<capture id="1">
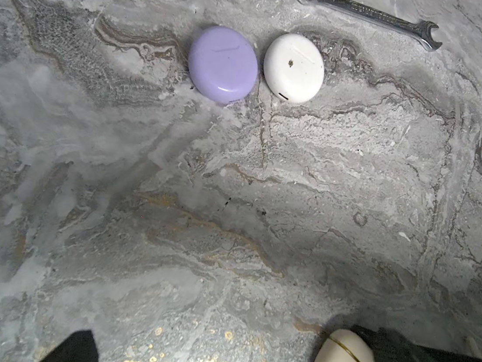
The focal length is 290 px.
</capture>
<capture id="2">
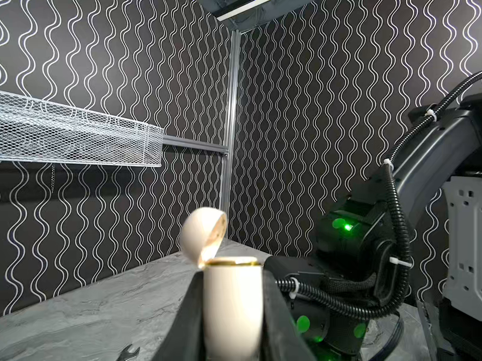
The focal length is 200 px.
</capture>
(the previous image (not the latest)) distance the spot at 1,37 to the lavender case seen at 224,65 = 13.1cm.
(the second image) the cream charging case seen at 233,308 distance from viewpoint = 6.5cm.
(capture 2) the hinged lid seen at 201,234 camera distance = 8.5cm.
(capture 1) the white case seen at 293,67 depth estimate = 21.8cm.
